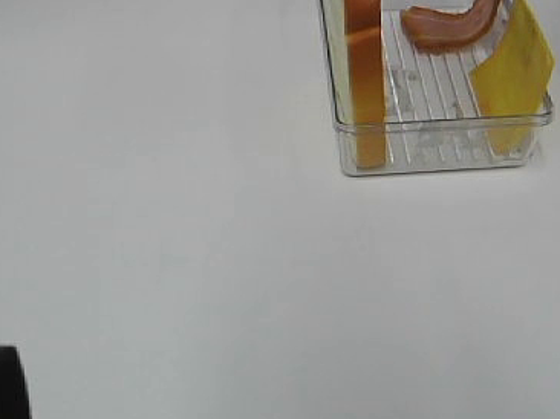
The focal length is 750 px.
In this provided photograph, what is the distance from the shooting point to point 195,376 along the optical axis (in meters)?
0.40

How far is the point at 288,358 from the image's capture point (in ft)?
1.32

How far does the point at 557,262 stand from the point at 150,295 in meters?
0.24

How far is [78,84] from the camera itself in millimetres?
546

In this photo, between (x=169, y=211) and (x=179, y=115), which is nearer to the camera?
(x=169, y=211)

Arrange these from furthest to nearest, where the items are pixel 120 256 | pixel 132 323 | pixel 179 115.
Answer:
1. pixel 179 115
2. pixel 120 256
3. pixel 132 323

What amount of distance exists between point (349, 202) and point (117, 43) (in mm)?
230

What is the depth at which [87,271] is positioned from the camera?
1.453 feet

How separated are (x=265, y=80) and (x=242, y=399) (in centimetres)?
24.6

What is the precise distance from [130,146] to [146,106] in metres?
0.04

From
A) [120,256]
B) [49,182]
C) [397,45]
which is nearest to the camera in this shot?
[120,256]

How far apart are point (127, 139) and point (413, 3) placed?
25.4 centimetres

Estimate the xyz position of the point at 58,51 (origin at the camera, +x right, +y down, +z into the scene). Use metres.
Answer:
(-0.163, -0.117, 0.571)

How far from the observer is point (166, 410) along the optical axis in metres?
0.39

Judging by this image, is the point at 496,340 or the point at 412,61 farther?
the point at 412,61

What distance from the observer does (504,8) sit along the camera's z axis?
518 mm

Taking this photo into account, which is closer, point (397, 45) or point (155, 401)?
point (155, 401)

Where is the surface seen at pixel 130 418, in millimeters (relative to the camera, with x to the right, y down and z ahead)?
(-74, 104, 385)

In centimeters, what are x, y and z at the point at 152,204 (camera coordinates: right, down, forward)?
(-7.9, -0.3, 47.4)

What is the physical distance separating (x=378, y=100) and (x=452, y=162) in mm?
73

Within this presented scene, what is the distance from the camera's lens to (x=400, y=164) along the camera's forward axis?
48.0 cm

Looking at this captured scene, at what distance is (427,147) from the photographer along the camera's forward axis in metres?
0.47

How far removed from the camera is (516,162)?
481 millimetres
